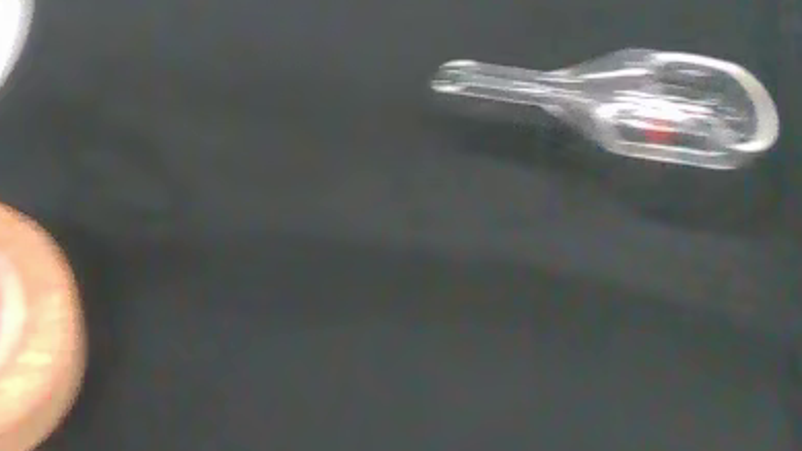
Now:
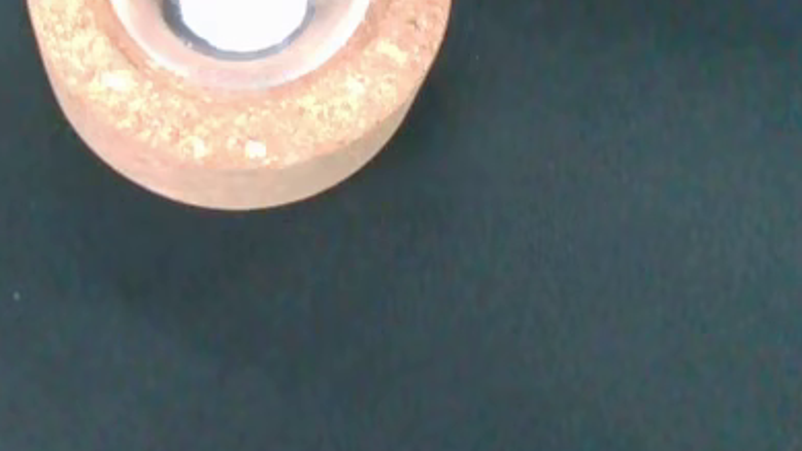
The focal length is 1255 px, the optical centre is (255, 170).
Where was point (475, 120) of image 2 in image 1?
[123, 386]
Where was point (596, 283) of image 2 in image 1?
out of view
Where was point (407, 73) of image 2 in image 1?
[50, 367]
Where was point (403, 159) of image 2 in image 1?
[75, 423]
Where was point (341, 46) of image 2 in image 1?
[4, 357]
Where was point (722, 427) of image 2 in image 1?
out of view
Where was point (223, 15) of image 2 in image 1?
out of view
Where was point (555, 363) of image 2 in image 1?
out of view
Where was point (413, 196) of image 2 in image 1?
[84, 448]
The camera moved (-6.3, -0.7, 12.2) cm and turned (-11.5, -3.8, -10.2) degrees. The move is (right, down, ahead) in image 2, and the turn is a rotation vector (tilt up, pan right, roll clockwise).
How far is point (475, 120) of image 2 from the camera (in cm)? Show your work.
In image 1: (123, 386)
Lens distortion: small
With the camera's turn undone = (123, 386) rotated by (11.5, 3.8, 10.2) degrees = (194, 114)
Parallax in x = 194 − 475 = -281 px
Pixels from centre = 194 − 255 = -61 px
Depth = (focal length × move right − pixels from centre × move ahead) / parallax = (1255 × (-6.3) − (-61) × 12.2) / (-281) = (-7906.5 − (-744.2)) / (-281) = -7162.3 / (-281) = 25.5 cm
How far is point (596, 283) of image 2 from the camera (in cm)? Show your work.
In image 1: out of view, so can't triangulate
Depth by eye ≈ 24.8 cm
